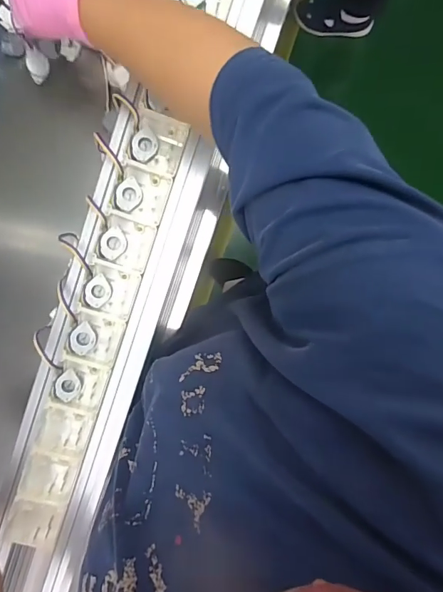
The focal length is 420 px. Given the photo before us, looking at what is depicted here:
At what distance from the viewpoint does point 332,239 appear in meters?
0.205

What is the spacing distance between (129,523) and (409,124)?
178.8cm

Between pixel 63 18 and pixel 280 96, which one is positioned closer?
pixel 280 96

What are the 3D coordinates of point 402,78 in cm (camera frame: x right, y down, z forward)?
(69.7, -84.0, 163.4)

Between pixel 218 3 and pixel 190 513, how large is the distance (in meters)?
0.443

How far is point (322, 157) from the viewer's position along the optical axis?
0.792 feet

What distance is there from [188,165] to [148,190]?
0.047m

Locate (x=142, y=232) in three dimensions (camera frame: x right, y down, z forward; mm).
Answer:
(-79, -64, 427)

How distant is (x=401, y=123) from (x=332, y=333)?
178.5cm

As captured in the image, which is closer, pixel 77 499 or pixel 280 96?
pixel 280 96

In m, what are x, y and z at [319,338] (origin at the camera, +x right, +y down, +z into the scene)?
(0.045, 0.019, 0.193)

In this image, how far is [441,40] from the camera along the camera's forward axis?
1492 millimetres

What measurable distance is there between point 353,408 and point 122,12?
34.1cm

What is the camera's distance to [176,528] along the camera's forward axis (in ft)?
0.888

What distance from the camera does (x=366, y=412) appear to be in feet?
0.558

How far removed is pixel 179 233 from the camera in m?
0.434

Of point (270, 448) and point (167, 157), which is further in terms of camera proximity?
point (167, 157)

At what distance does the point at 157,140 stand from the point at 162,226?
83 mm

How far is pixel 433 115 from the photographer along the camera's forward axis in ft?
5.157

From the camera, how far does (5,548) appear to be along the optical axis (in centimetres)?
44.5

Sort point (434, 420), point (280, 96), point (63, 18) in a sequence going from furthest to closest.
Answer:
point (63, 18)
point (280, 96)
point (434, 420)

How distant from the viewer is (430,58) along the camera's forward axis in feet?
5.048

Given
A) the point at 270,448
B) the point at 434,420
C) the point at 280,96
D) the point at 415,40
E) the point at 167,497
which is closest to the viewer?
the point at 434,420
